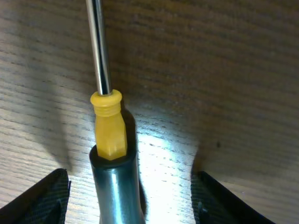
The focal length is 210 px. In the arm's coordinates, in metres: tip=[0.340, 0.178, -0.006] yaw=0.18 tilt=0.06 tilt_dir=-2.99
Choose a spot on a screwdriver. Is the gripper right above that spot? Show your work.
Screwdriver: at (109, 128)
Where the gripper would land: (128, 181)
Gap right in the picture ≈ -0.006 m
Gap up in the picture ≈ 0.033 m
Picture right, in the arm's axes = (cos(yaw), sin(yaw)) = (cos(0.18), sin(0.18)) = (0.984, 0.179)
Picture up, in the arm's axes = (-sin(yaw), cos(yaw)) = (-0.179, 0.984)
Move = gap right · picture right + gap up · picture up = -0.006 · (0.984, 0.179) + 0.033 · (-0.179, 0.984) = (-0.012, 0.031) m
Target = tip + move = (0.340, 0.178) + (-0.012, 0.031) = (0.328, 0.209) m
Length of the move = √((-0.012)² + 0.031²) = 0.033 m
Lined up (within 0.02 m)? 0.033 ≥ 0.02, so no
